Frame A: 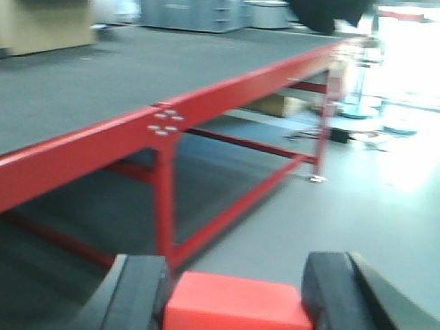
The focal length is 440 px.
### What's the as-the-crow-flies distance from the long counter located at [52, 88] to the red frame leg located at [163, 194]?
0.43 metres.

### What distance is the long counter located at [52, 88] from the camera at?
1.22 metres.

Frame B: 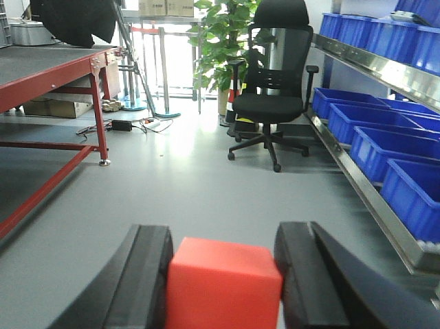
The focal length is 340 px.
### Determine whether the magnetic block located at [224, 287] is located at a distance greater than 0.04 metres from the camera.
Yes.

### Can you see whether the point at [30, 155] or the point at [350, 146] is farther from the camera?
The point at [30, 155].

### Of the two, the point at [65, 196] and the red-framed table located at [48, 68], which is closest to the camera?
The red-framed table located at [48, 68].

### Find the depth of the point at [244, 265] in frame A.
1.85 metres.

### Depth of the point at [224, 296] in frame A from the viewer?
0.11 metres.

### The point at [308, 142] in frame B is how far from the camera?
2.87 metres.

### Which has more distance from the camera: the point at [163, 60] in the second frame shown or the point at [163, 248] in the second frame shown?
The point at [163, 60] in the second frame shown.

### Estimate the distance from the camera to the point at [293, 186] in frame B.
2.20 metres.

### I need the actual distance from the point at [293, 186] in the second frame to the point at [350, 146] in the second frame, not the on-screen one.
0.50 metres.

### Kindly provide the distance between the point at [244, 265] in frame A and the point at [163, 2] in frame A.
1.34 metres.

